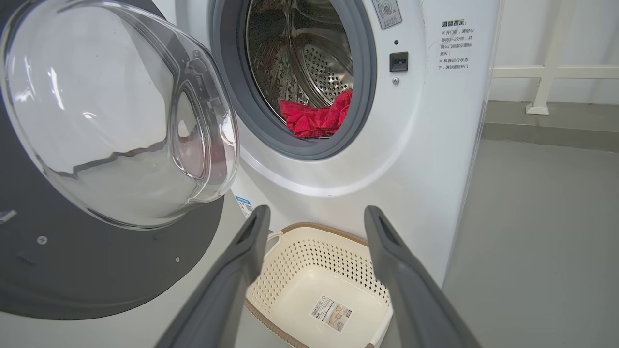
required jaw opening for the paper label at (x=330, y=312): 2 in
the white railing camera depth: 33 in
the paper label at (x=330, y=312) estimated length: 3 in
